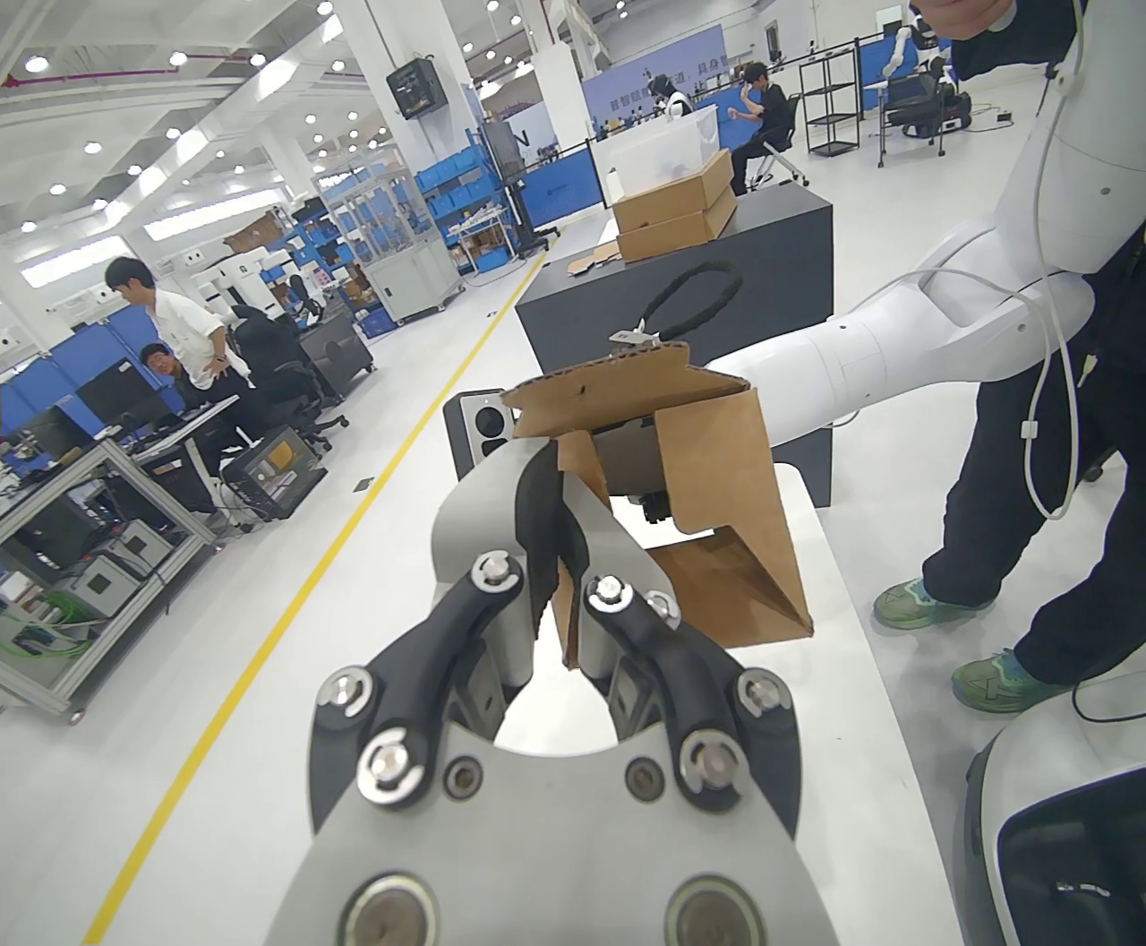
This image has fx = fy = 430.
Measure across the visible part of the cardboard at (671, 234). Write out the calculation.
True size: about 29.4 cm
Endpoints: (622, 256), (736, 206)
Apparent size = sqrt((736 - 622)^2 + (256 - 206)^2) = 124 px
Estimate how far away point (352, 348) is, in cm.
421.3
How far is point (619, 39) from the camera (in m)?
5.565
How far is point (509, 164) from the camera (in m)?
5.670
